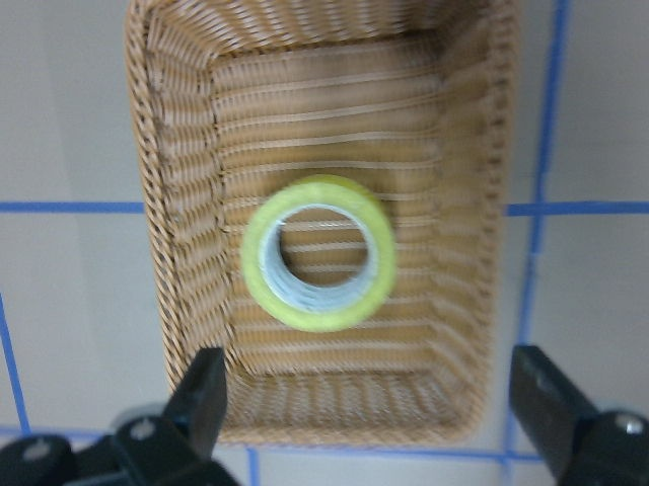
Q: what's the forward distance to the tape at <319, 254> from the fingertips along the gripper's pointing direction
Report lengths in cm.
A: Approx. 23.6cm
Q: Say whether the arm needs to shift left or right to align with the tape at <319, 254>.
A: Left
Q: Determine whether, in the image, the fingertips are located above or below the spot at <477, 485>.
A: Above
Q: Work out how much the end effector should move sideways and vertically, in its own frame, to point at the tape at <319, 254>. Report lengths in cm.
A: Left 2.7cm; down 2.1cm
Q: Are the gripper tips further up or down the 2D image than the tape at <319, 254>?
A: Down
